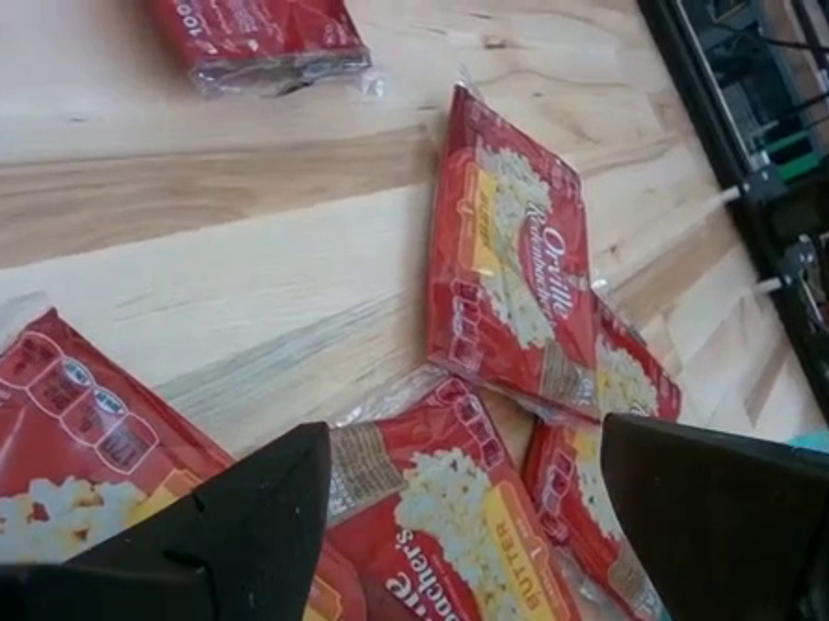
The axial distance from the jaws to the red popcorn bag at (508, 270) is 18.2 cm.
The arm's lateral step to align the jaws with the red popcorn bag at (508, 270) is 3.6 cm right.
